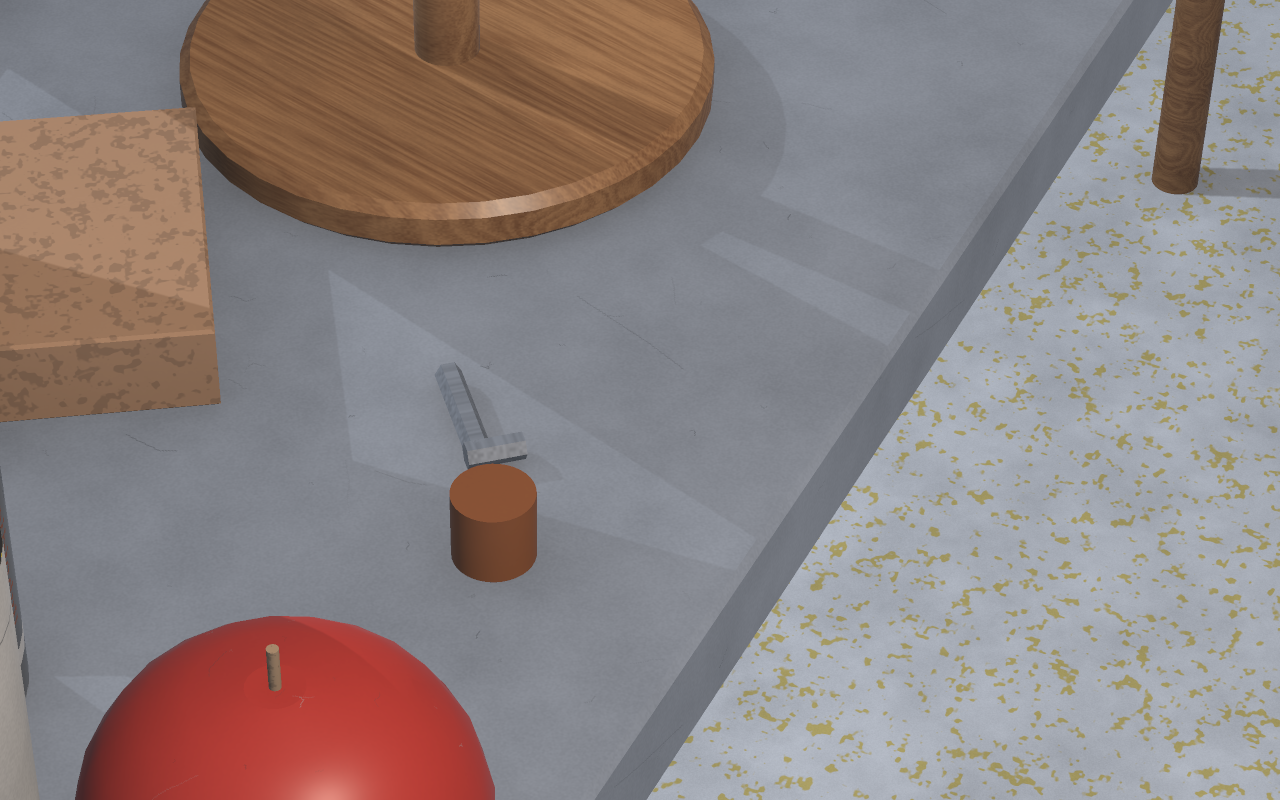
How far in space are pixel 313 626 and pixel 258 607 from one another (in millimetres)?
110

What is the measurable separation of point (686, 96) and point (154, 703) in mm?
307

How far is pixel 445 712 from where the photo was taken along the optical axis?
68.3 centimetres

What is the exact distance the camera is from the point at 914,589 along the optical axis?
6.040 feet

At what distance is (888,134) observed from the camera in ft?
3.075

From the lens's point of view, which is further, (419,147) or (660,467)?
(419,147)

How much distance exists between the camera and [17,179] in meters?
0.878

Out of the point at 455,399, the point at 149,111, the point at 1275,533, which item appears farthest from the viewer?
the point at 1275,533

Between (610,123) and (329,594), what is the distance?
0.579ft

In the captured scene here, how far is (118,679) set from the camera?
0.778 m

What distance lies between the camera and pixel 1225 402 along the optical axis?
6.429ft

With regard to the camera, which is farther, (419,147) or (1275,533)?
(1275,533)

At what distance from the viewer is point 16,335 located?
0.831 m

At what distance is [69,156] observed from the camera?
0.885 m

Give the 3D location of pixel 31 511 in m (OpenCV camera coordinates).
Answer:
(-0.143, 0.026, 0.819)

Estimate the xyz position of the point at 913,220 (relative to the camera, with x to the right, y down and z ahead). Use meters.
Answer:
(0.071, -0.047, 0.909)

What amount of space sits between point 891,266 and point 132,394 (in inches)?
7.75

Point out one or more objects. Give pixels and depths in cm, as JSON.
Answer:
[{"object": "hex key", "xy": [473, 425], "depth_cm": 83.6}]
